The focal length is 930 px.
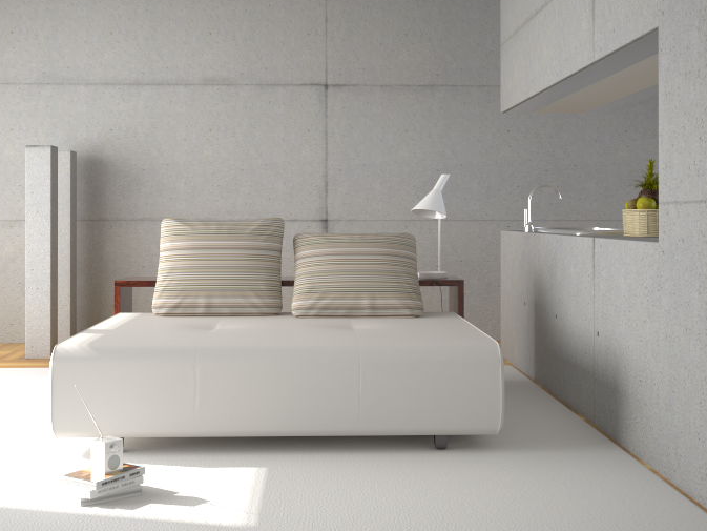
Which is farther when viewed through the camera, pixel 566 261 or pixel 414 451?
pixel 566 261

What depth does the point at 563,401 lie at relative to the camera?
18.7 ft

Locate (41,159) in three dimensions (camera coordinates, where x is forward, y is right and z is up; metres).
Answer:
(7.29, -2.47, 0.84)

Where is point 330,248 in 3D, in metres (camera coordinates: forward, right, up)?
(5.83, -0.15, 0.11)

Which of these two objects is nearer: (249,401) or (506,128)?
(249,401)

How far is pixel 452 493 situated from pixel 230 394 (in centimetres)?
117

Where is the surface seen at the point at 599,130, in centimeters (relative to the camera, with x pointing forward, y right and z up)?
(843, 224, 123)

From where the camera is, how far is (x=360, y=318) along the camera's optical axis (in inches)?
220

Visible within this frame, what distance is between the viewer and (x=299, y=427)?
443 centimetres

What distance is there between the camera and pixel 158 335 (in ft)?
15.6

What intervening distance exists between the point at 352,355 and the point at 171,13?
4.92 meters

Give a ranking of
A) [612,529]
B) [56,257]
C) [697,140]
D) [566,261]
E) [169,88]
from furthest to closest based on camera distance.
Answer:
[169,88]
[56,257]
[566,261]
[697,140]
[612,529]

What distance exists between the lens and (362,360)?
14.5 ft

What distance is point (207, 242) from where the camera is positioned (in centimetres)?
580

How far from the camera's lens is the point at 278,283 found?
5.78m

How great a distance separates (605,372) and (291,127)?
4303 millimetres

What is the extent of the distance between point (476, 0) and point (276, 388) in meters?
5.13

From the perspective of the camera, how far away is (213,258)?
18.8 ft

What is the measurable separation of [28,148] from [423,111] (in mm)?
3412

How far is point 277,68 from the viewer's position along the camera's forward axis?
326 inches

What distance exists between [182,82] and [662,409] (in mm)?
5537

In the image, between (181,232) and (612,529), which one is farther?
(181,232)

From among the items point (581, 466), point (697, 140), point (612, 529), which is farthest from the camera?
point (581, 466)
